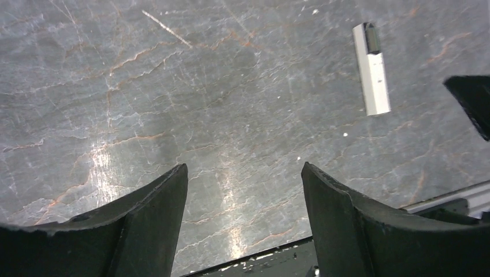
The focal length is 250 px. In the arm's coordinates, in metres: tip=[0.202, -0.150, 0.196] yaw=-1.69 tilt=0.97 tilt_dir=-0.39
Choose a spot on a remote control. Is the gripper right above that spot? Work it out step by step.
Remote control: at (372, 69)
Going straight down, the gripper lands at: (193, 160)
Gap right in the picture ≈ 0.286 m
Gap up in the picture ≈ 0.146 m
Picture right, in the arm's axes = (cos(yaw), sin(yaw)) = (cos(-1.69), sin(-1.69)) = (-0.119, -0.993)
Picture up, in the arm's axes = (-sin(yaw), cos(yaw)) = (0.993, -0.119)
Move = gap right * picture right + gap up * picture up = 0.286 * (-0.119, -0.993) + 0.146 * (0.993, -0.119) = (0.111, -0.301) m
New position = tip + move = (0.202, -0.150) + (0.111, -0.301) = (0.313, -0.451) m
Distance to move = sqrt(0.111^2 + (-0.301)^2) = 0.321 m
Lined up (within 0.02 m)? 0.321 >= 0.02, so no
